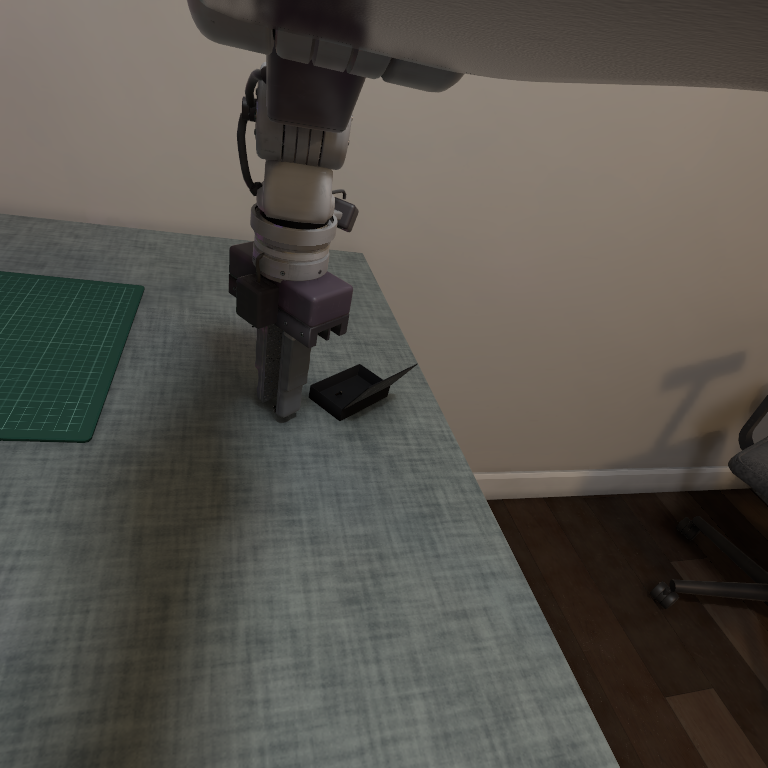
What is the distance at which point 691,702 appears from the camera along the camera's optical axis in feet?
3.88

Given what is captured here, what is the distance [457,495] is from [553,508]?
3.901 ft

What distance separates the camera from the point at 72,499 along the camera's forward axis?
42.2 centimetres

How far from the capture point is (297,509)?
1.515ft

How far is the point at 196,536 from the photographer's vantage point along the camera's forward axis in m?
0.42

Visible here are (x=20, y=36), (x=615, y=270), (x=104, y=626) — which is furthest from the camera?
(x=615, y=270)

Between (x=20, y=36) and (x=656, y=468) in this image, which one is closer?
(x=20, y=36)

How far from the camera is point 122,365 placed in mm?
568

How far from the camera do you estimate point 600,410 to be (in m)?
1.47

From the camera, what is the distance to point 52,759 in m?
0.29

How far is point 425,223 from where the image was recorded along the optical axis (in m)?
1.02

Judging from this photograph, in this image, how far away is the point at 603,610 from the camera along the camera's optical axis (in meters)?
1.33

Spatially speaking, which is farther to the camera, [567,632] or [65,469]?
[567,632]

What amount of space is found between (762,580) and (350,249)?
133.6 cm

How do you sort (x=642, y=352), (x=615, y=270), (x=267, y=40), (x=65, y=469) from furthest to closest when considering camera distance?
(x=642, y=352), (x=615, y=270), (x=65, y=469), (x=267, y=40)

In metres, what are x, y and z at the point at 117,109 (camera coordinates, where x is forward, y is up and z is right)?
(0.793, 0.404, -0.392)

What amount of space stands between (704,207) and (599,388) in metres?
0.48

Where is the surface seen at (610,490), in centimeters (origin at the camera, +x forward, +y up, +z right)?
(168.8, -33.4, 71.0)

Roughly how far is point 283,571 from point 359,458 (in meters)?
0.15

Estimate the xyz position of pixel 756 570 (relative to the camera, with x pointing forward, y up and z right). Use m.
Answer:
(1.404, -0.486, 0.971)

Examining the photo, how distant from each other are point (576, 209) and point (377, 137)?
1.430 ft

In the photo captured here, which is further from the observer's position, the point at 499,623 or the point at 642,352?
the point at 642,352

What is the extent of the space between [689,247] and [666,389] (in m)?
0.43
